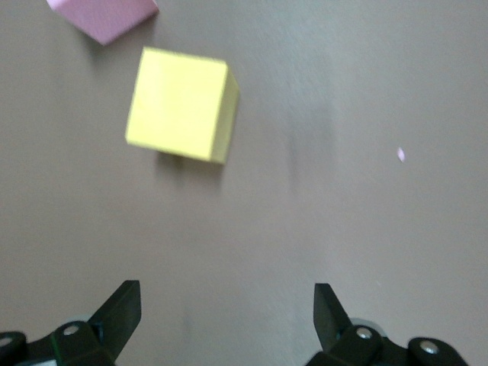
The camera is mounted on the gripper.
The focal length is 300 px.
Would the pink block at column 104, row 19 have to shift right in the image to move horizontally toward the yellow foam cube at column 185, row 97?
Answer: yes
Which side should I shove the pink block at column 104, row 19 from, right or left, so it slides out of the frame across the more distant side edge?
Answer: left
